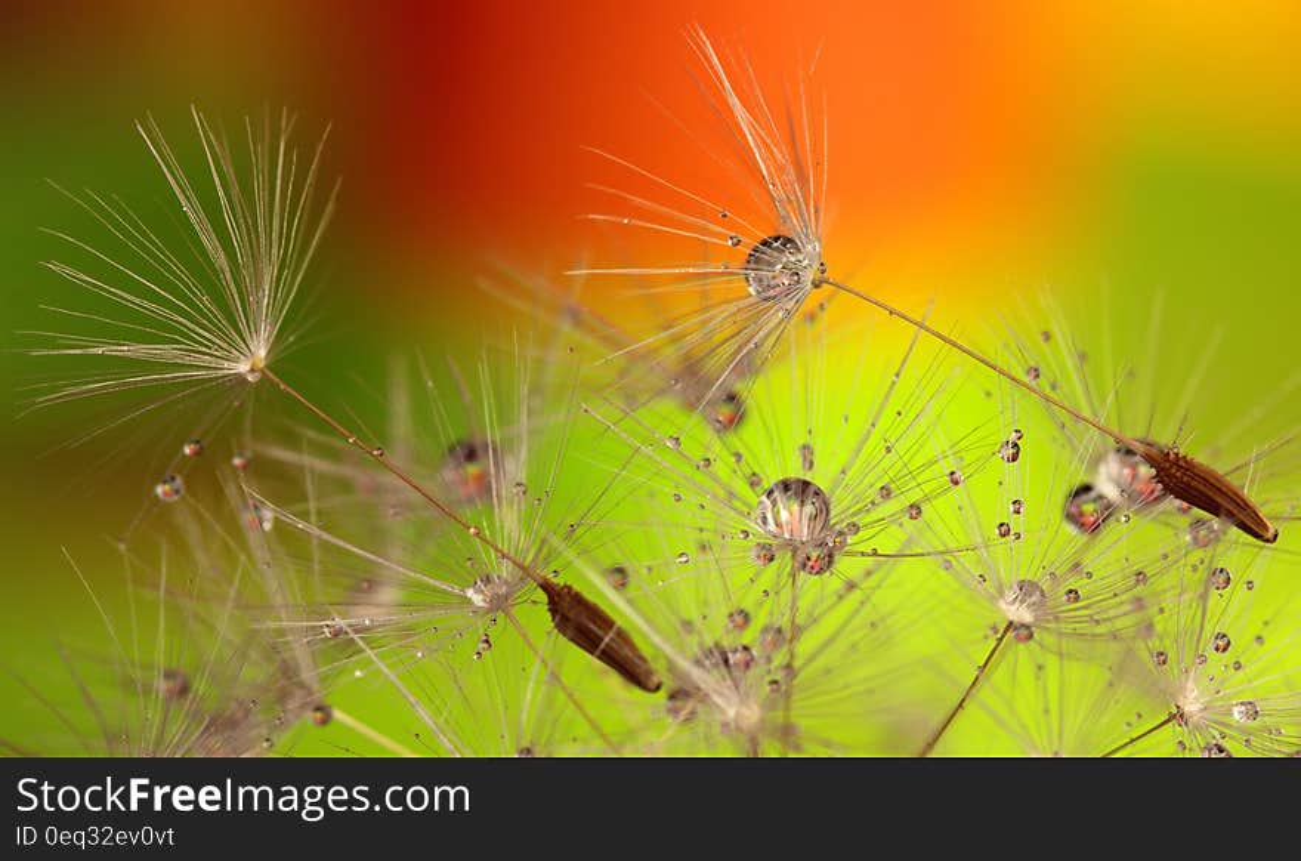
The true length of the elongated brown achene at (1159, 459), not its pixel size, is 12 mm.
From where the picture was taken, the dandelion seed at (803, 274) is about 45 mm away.
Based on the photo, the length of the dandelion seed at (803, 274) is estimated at 19 mm.
